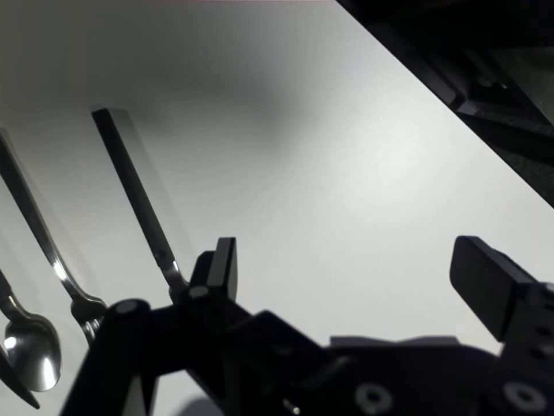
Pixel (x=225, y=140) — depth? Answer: 26.1 centimetres
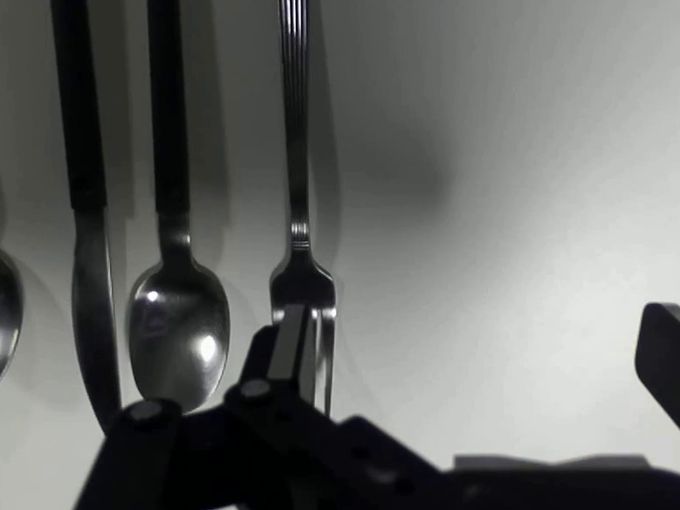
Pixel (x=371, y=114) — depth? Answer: 23.1 centimetres
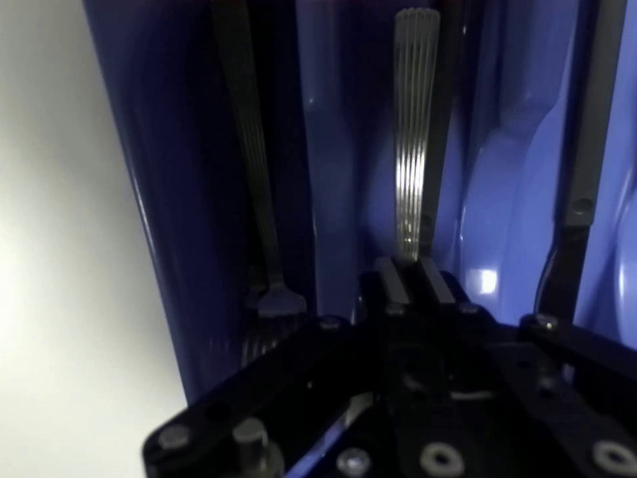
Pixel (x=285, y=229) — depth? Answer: 22.0 centimetres
